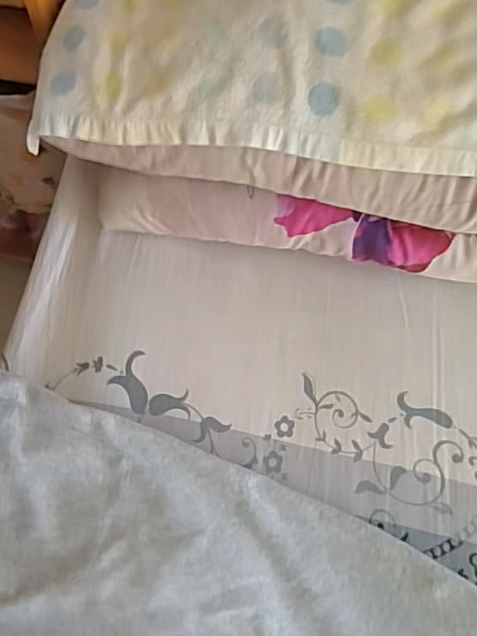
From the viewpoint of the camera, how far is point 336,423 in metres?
0.59

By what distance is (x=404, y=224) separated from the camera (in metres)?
0.58

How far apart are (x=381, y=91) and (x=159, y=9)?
223 millimetres

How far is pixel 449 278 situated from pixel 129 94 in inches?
15.35

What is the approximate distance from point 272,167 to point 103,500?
35.0cm

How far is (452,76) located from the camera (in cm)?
50.2

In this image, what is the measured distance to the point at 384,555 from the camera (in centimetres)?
53.3

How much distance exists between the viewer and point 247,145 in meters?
0.52

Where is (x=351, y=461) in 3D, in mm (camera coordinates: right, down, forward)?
(115, 150, 579)

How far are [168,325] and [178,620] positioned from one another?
0.942 feet

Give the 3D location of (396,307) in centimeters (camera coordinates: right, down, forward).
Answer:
(17.3, -1.0, 62.8)

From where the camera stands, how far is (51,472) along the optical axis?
1.619ft

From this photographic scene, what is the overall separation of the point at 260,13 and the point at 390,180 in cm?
19.2

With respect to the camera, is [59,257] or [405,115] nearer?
[405,115]

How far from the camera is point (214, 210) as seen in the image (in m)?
0.59

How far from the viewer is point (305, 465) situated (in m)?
0.57

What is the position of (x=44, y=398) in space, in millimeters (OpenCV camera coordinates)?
(-186, 77, 516)

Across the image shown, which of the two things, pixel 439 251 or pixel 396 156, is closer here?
pixel 396 156

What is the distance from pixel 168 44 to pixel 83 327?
297mm

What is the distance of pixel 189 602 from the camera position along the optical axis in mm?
476
